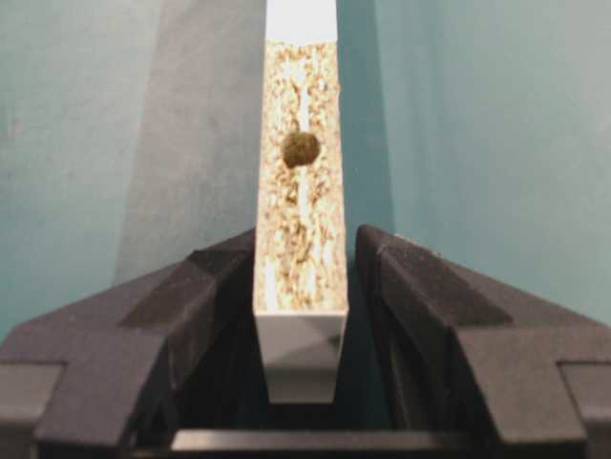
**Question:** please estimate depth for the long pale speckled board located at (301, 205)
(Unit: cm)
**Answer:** 11.2 centimeters

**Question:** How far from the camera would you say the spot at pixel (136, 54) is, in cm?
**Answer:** 17.5 centimeters

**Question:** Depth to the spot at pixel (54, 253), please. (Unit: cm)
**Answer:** 14.7 centimeters

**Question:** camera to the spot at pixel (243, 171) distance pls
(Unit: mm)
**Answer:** 157 millimeters

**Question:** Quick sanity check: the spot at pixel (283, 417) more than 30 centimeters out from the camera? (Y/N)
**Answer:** N

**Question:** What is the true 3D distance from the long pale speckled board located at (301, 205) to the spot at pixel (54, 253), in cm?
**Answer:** 7.0 centimeters

